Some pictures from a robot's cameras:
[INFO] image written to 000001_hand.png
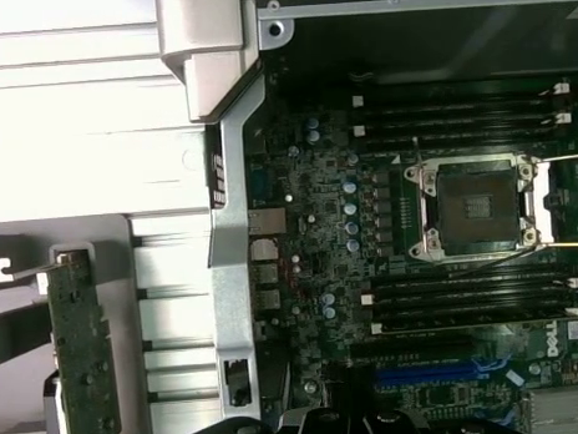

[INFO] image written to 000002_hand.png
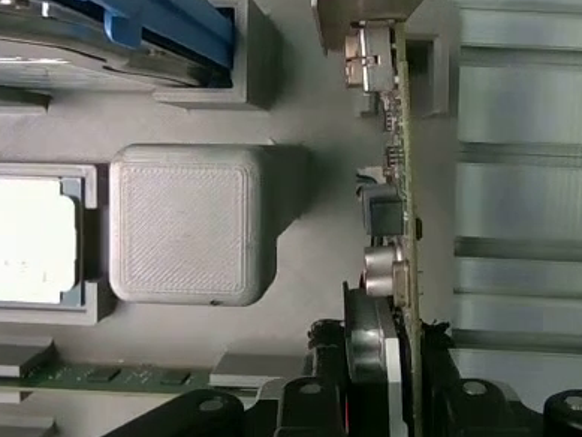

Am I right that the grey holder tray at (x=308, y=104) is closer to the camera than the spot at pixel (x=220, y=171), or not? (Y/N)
N
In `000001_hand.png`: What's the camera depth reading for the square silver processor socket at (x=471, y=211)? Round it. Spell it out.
fourteen inches
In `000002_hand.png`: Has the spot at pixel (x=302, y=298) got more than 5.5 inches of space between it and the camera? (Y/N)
Y
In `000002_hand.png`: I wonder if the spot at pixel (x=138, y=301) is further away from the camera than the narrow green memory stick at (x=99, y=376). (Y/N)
N
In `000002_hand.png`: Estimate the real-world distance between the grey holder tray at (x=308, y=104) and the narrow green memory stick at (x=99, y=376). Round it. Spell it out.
five inches
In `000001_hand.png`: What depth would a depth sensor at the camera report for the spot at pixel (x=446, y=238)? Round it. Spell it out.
fourteen inches
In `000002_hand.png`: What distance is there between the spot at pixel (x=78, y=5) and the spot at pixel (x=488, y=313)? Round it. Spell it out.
eight inches
